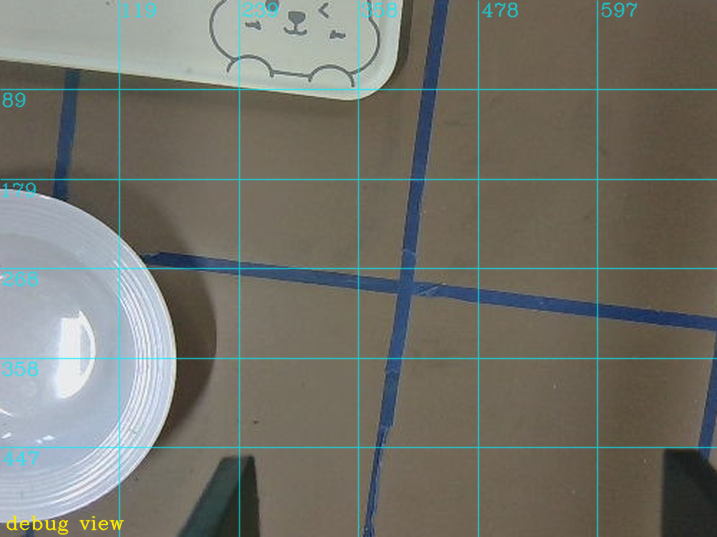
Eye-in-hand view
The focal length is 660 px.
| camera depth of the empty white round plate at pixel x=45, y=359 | 0.464 m |
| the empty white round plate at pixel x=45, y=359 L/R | left |
